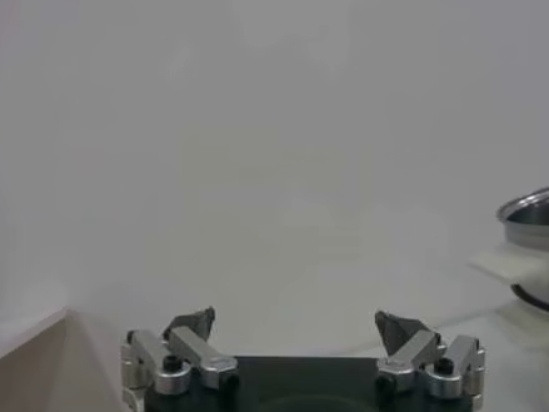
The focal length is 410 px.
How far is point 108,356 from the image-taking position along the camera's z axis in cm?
71.1

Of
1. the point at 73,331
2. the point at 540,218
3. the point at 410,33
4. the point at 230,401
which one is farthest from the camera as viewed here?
the point at 73,331

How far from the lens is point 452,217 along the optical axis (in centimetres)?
67.8

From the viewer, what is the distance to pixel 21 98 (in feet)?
2.198

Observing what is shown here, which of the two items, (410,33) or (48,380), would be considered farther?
(48,380)

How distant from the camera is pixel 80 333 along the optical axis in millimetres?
708

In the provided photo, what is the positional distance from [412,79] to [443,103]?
0.064 m

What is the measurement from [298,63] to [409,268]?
0.383m

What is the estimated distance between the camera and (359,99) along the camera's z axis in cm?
66.3

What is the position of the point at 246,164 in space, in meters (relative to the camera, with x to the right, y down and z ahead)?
(-0.045, -0.067, 0.674)

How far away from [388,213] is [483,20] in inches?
13.41

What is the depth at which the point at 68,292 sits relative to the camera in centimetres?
70.1

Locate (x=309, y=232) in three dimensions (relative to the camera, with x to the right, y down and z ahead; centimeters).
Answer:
(5.8, 4.4, 68.2)

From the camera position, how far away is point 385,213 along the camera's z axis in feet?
2.225

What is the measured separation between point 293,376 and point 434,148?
0.595 metres

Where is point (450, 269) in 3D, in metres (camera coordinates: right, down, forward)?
(0.298, 0.108, 0.685)

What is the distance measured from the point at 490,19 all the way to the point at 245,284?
584mm

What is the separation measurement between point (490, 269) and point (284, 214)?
0.373 meters

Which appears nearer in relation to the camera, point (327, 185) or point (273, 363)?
point (273, 363)

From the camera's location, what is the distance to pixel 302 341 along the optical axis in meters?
0.698

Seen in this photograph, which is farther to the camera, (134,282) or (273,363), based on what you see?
(134,282)

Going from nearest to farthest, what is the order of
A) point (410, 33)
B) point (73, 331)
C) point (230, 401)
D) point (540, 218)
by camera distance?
1. point (230, 401)
2. point (540, 218)
3. point (410, 33)
4. point (73, 331)

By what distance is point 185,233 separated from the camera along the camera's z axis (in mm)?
686
